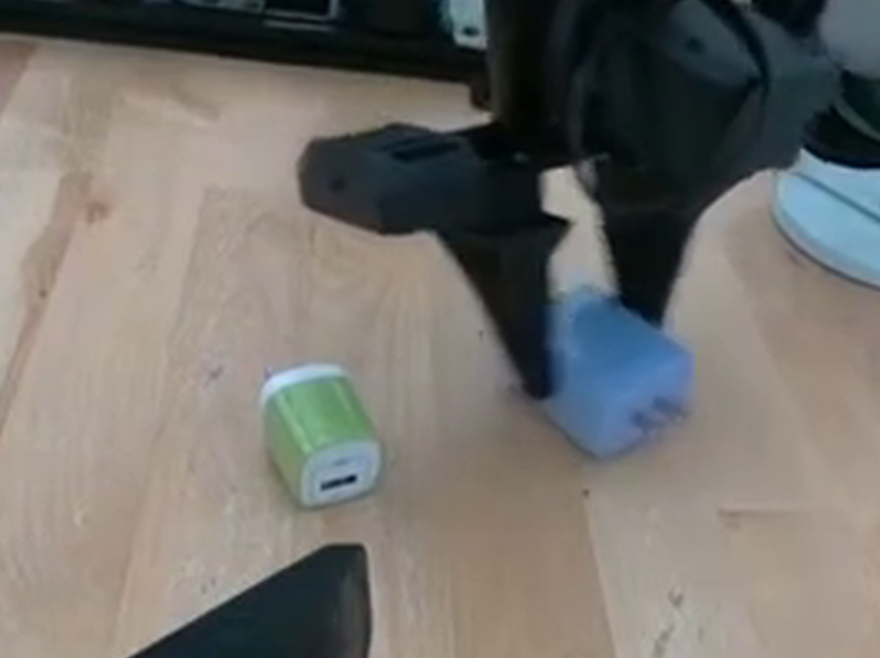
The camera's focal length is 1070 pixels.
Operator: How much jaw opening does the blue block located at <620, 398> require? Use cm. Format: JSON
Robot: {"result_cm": 4.6}
